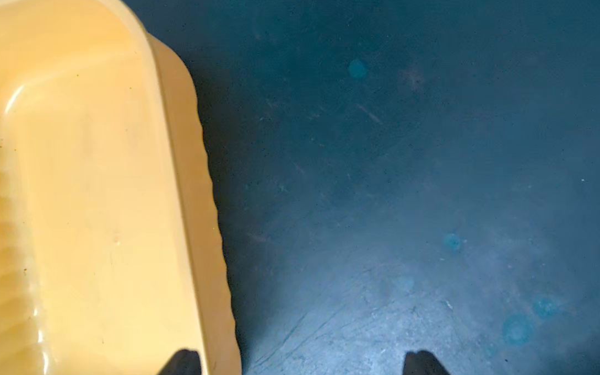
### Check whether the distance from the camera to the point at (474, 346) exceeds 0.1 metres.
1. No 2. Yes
2.

